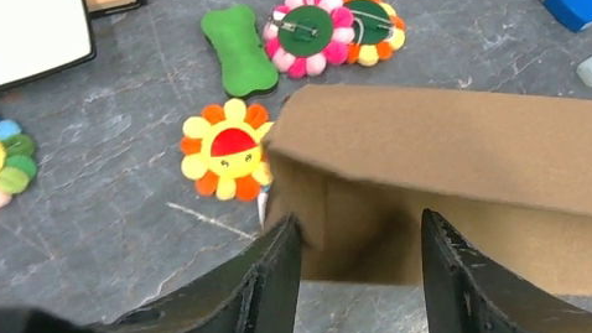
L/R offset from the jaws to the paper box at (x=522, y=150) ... 0.052m right
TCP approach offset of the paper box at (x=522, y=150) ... 0.023m
